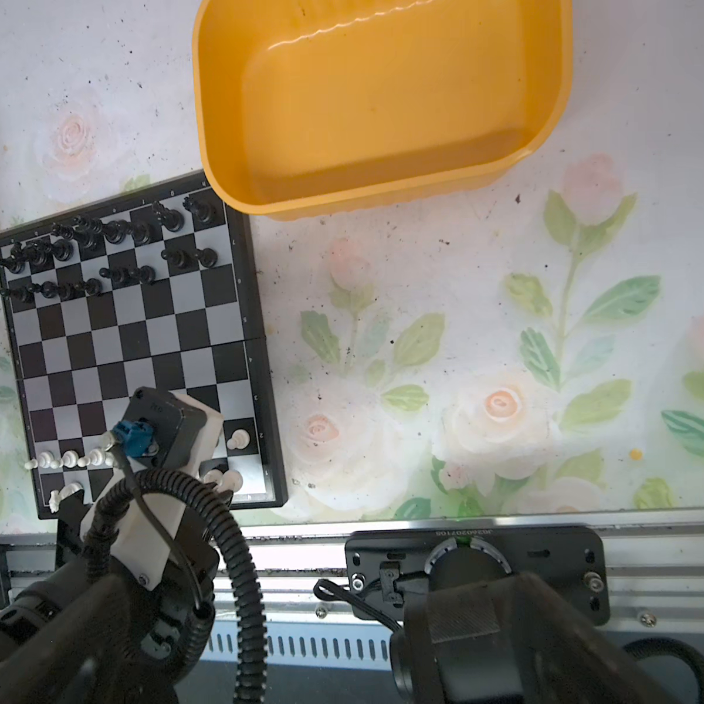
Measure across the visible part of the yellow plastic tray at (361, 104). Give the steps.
Real size: about 24.3 cm
Edge pixels: (196, 110), (563, 110)
Size in the image = 563 - 196 = 367 px
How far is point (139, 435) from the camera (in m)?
0.18
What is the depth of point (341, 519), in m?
0.35
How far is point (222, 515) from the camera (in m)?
0.15
